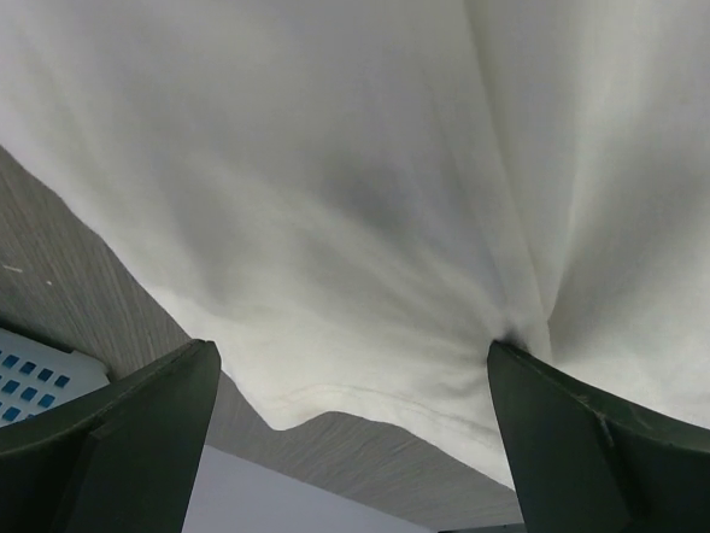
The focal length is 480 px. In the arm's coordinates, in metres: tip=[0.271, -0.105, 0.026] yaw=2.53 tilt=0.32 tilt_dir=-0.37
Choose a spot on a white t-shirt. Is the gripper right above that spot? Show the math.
White t-shirt: pixel (358, 189)
Where the gripper would land: (361, 323)
Offset right in the image ≈ -0.004 m
Offset up in the image ≈ 0.051 m
Image right, in the arm's axes = (cos(yaw), sin(yaw)) = (cos(2.53), sin(2.53)) = (-0.819, 0.574)
Image up, in the arm's axes = (-sin(yaw), cos(yaw)) = (-0.574, -0.819)
Move = offset right × image right + offset up × image up = -0.004 × (-0.819, 0.574) + 0.051 × (-0.574, -0.819) = (-0.026, -0.044) m
Target = tip + move = (0.271, -0.105) + (-0.026, -0.044) = (0.245, -0.149) m
Distance to move = √((-0.026)² + (-0.044)²) = 0.051 m
Lined up (within 0.02 m)? 0.051 ≥ 0.02, so no
